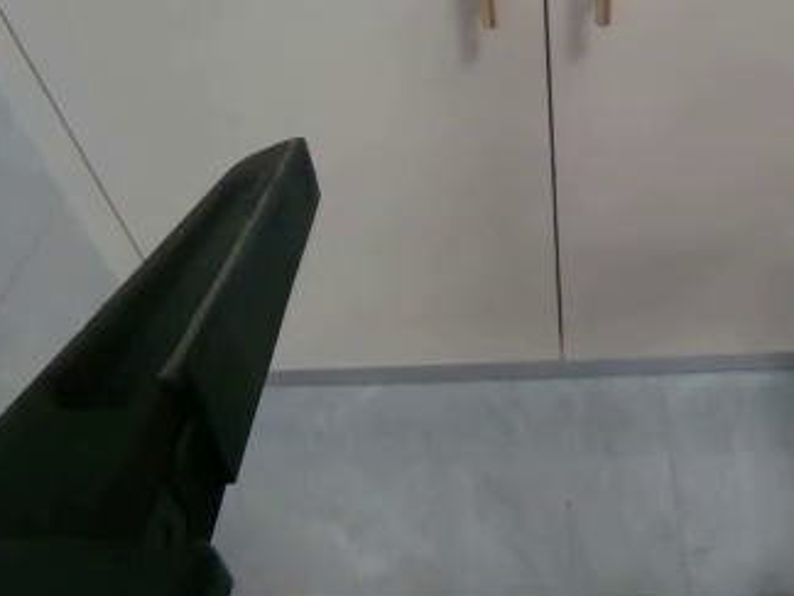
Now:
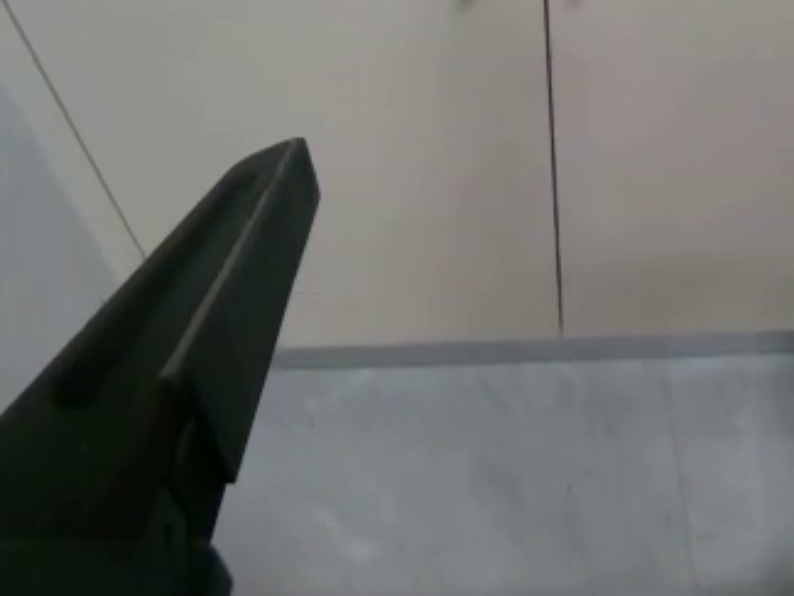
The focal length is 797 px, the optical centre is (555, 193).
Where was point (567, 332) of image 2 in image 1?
[568, 351]
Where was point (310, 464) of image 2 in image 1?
[319, 480]
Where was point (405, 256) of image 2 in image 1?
[412, 285]
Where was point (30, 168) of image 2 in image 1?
[52, 206]
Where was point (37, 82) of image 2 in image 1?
[59, 128]
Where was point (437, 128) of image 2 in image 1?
[443, 170]
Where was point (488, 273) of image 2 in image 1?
[492, 301]
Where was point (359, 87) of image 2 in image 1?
[368, 133]
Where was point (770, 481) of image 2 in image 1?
[763, 498]
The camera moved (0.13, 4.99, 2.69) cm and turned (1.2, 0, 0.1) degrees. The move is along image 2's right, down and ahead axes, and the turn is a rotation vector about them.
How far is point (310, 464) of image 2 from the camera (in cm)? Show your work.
Same point in image 1: (319, 480)
Lens distortion: small
Corrected for the turn = (319, 480) rotated by (-1.2, 0, -0.1) degrees = (318, 499)
Parallax in y = 499 − 464 = 35 px
Pixels from centre = 499 − 193 = 306 px
Depth = (focal length × move down − pixels from centre × move ahead) / parallax = (797 × 4.99 − 306 × 2.69) / 35 = (3977.03 − 823.14) / 35 = 3153.89 / 35 = 90.1 cm
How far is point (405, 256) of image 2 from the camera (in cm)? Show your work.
Same point in image 1: (412, 285)
Lens distortion: small
Corrected for the turn = (412, 285) rotated by (-1.2, 0, -0.1) degrees = (412, 302)
Parallax in y = 302 − 256 = 46 px
Pixels from centre = 302 − 193 = 109 px
Depth = (focal length × move down − pixels from centre × move ahead) / parallax = (797 × 4.99 − 109 × 2.69) / 46 = (3977.03 − 293.21) / 46 = 3683.82 / 46 = 80.1 cm
